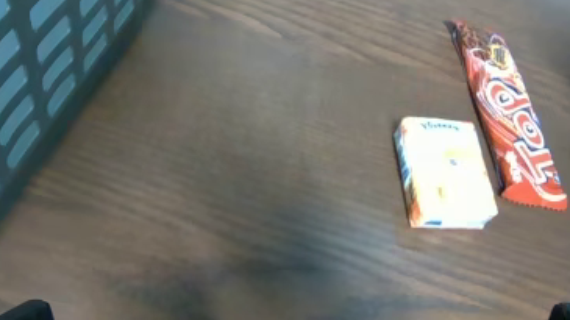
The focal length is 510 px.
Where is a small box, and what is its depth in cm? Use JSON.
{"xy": [442, 167], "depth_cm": 33.5}
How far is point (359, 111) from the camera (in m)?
0.375
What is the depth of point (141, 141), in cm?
32.9
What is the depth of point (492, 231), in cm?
34.3
